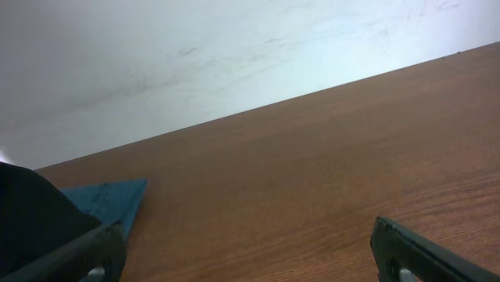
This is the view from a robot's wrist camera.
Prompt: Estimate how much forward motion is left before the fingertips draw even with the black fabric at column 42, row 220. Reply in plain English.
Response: Close to 13.2 cm.

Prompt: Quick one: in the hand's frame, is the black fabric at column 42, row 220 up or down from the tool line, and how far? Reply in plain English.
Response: Move the gripper 12.1 cm down.

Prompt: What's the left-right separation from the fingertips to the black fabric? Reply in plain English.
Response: Maybe 22.1 cm left.

